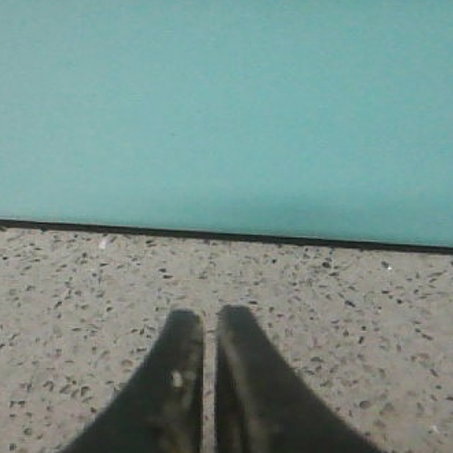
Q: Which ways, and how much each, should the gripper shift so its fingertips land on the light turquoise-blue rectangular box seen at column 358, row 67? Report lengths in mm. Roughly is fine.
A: Head 38 millimetres right, 43 millimetres up and 70 millimetres forward.
